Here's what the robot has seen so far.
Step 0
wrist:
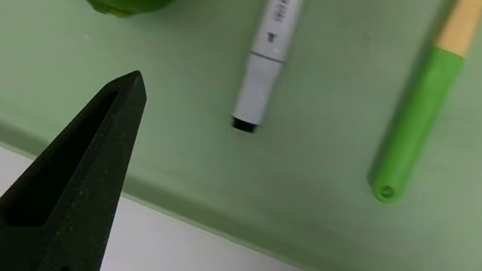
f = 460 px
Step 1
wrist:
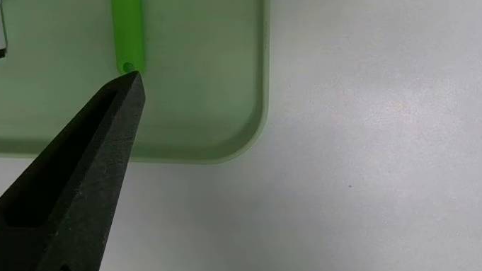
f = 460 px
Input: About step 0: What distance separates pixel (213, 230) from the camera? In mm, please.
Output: 241 millimetres
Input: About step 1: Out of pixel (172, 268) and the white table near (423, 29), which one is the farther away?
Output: pixel (172, 268)
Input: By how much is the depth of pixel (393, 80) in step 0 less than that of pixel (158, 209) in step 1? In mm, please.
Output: 67 millimetres
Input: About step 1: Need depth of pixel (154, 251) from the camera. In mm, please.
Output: 291 millimetres
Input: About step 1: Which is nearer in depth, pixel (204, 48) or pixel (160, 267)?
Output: pixel (204, 48)
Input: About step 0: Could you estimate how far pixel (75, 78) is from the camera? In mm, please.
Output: 245 millimetres
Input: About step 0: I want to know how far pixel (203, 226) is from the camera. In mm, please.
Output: 242 millimetres
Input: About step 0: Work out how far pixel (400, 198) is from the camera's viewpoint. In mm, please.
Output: 224 millimetres
